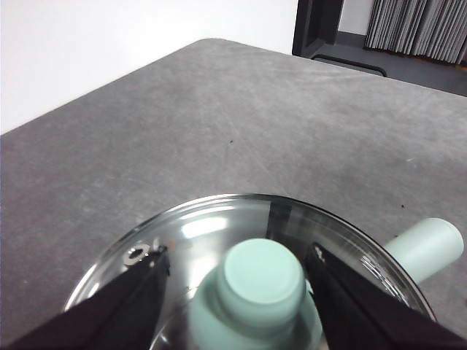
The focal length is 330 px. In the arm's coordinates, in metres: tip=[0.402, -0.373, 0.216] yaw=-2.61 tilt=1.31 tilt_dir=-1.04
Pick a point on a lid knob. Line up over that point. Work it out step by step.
Lid knob: at (263, 273)
Spot straight below the gripper: (241, 254)
Error right in the image ~ 0.006 m
Error up in the image ~ -0.013 m
Image right, in the arm's axes = (cos(yaw), sin(yaw)) = (cos(-2.61), sin(-2.61)) = (-0.862, -0.507)
Image up, in the arm's axes = (-sin(yaw), cos(yaw)) = (0.507, -0.862)
Move = error right * image right + error up * image up = 0.006 * (-0.862, -0.507) + (-0.013) * (0.507, -0.862) = (-0.012, 0.008) m
New position = tip + move = (0.402, -0.373) + (-0.012, 0.008) = (0.390, -0.365) m
Distance to move = sqrt((-0.012)**2 + 0.008**2) = 0.014 m
Already lined up (within 0.02 m)? 0.014 < 0.02, so yes
